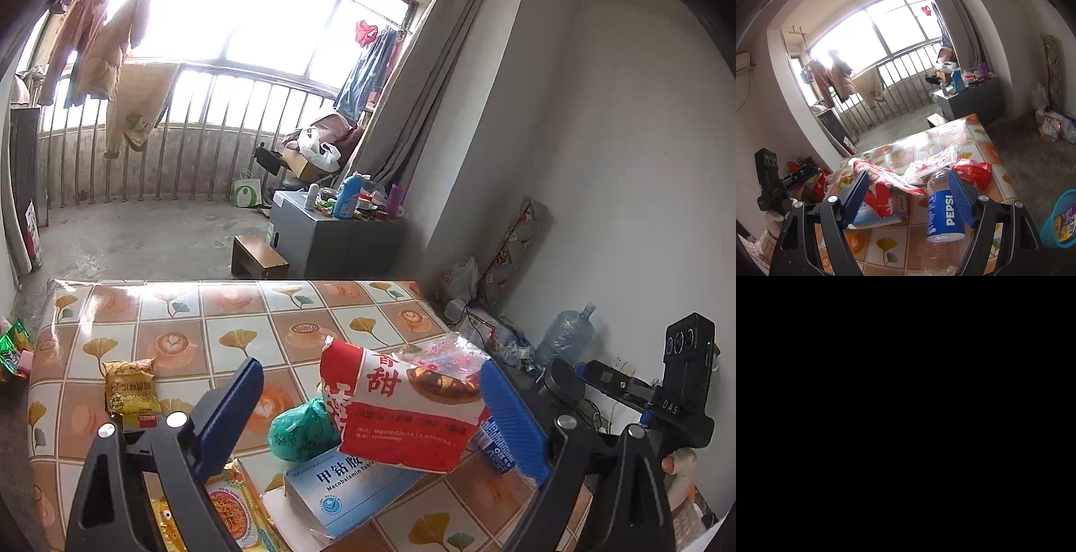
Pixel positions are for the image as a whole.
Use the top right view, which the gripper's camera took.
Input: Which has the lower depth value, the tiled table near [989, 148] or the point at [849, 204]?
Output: the point at [849, 204]
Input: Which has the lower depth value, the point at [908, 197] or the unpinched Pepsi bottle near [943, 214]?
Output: the unpinched Pepsi bottle near [943, 214]
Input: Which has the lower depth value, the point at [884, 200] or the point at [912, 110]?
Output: the point at [884, 200]
